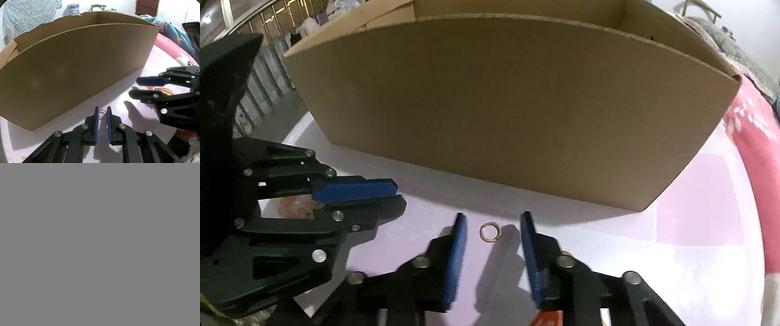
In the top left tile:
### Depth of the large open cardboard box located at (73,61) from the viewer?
Approximately 7.2 centimetres.

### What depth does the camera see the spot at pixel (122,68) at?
About 13.9 centimetres.

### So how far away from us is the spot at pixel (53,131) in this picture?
The camera is 10.4 centimetres from the spot at pixel (53,131).

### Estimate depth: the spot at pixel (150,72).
19.3 centimetres, roughly.

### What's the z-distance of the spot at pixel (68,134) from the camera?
Looks like 6.5 centimetres.

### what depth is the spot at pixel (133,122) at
Maybe 11.7 centimetres.

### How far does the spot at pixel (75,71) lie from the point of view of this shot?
Approximately 8.2 centimetres.

